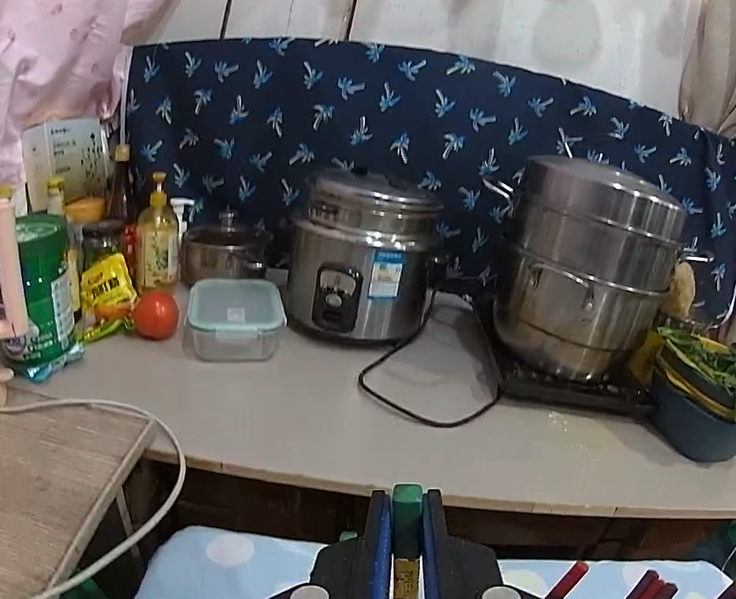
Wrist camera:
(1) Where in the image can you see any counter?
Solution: x=483, y=434
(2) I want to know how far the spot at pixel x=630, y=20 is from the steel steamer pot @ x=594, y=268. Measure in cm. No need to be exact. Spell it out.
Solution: Seventy-seven centimetres.
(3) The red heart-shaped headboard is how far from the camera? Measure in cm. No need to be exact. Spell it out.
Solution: Red heart-shaped headboard not found.
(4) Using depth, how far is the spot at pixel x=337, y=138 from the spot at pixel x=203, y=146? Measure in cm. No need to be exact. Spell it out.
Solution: Thirty centimetres.
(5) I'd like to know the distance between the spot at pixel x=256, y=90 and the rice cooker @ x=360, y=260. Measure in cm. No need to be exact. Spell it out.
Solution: Forty-eight centimetres.
